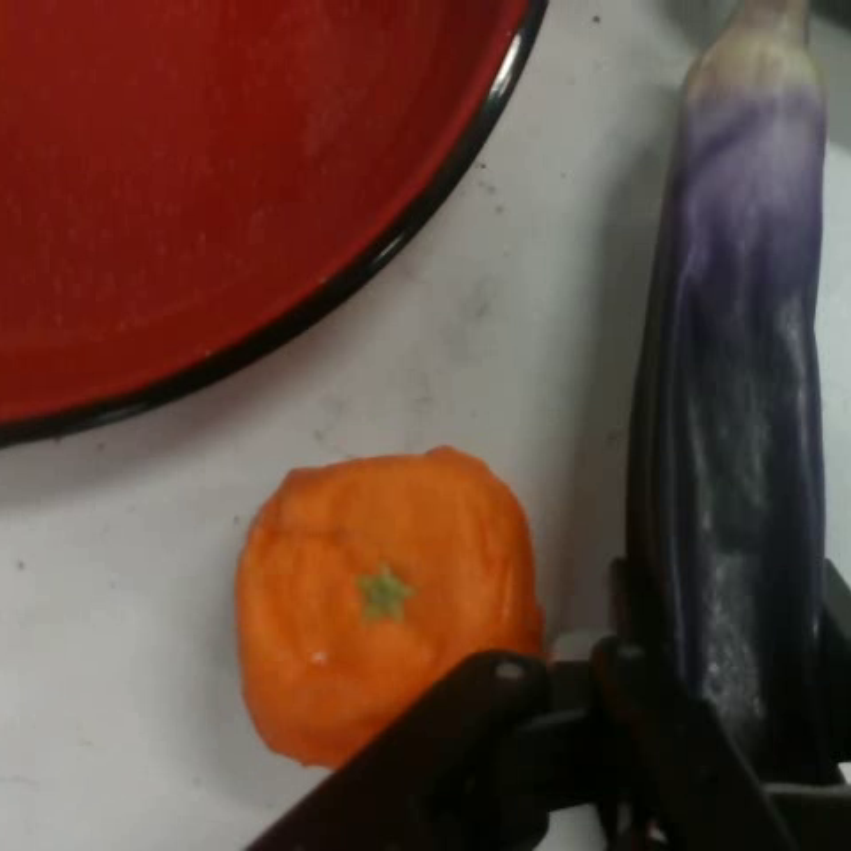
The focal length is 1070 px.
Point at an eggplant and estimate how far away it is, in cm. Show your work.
Pixel: (717, 589)
Edges: (635, 389), (818, 389)
Apparent size = 818 - 635 = 183 px
True size ≈ 2.9 cm
Depth = focal length × true size / apparent size = 1070 × 2.9 / 183 = 17.0 cm
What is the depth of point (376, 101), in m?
0.229
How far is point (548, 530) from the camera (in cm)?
22.7
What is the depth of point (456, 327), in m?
0.232
